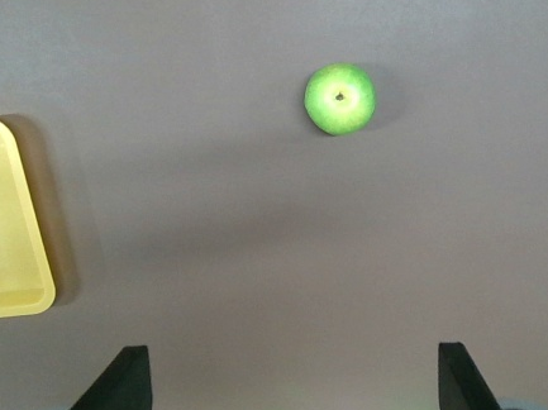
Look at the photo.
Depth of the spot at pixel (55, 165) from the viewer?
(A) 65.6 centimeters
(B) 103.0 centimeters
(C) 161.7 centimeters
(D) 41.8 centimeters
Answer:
A
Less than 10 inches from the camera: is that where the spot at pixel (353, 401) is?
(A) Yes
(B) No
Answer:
B
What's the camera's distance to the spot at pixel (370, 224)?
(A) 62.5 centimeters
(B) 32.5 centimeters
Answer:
A
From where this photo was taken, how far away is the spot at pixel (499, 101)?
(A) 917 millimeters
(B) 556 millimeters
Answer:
B
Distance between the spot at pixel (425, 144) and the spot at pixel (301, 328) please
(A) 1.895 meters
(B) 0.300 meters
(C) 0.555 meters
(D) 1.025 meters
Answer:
B
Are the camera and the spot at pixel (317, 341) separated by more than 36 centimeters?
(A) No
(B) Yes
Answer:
B
